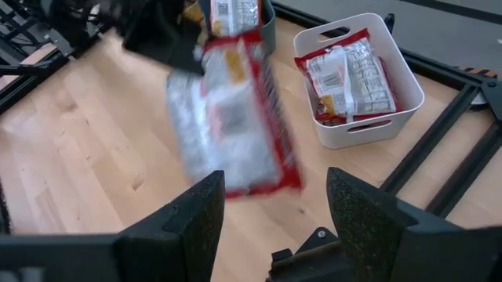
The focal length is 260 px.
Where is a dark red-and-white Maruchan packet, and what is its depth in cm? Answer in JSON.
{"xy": [234, 138], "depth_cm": 21.4}
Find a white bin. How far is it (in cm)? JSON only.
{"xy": [379, 128], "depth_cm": 35.0}
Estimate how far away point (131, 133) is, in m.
0.541
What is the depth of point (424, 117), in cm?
38.5
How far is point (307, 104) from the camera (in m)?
0.453
